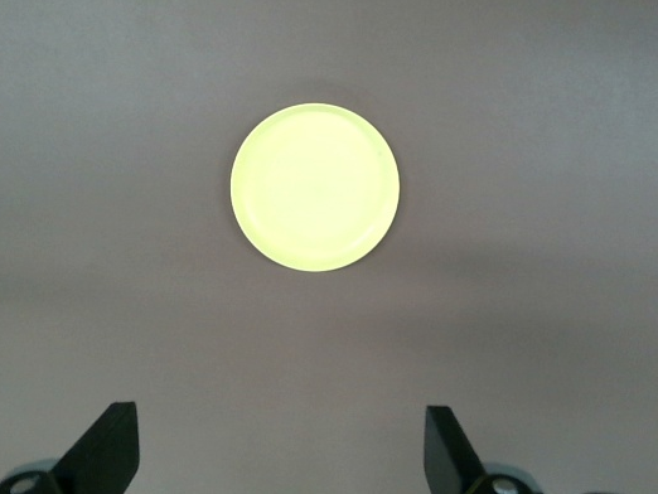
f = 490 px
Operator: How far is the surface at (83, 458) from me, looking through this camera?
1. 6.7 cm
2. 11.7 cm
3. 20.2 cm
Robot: 2
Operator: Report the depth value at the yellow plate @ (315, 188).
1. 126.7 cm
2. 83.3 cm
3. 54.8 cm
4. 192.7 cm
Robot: 3
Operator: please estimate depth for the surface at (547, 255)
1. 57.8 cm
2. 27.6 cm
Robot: 1
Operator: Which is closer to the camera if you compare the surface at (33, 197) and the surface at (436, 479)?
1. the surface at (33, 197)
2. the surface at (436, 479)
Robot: 2
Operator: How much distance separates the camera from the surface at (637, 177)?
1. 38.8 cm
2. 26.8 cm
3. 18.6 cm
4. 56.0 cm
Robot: 4
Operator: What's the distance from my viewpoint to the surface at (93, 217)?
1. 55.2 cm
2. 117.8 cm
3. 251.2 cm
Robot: 1
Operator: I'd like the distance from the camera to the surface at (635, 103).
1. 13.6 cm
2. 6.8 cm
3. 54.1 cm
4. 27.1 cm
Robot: 3
